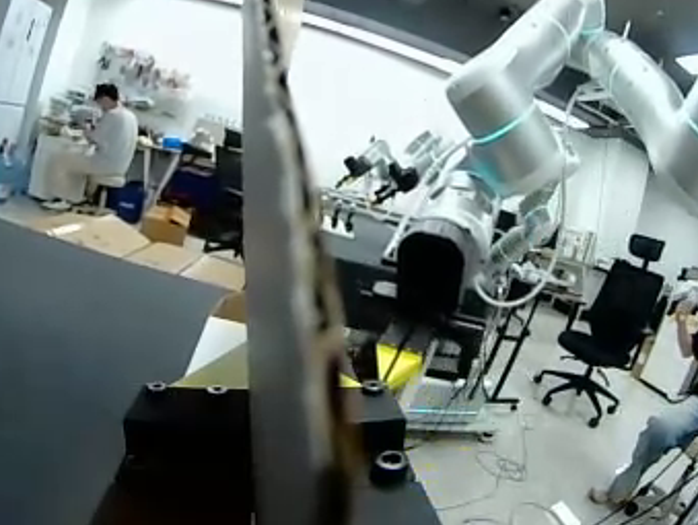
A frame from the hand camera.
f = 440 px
Operator: Give me the depth of pixel (145, 357).
Robot: approximately 1.3 feet
Operator: Could you estimate how far pixel (50, 171) is from the camera?
Robot: approximately 10.2 feet
Operator: Report the depth value at pixel (583, 112).
Robot: approximately 17.0 feet
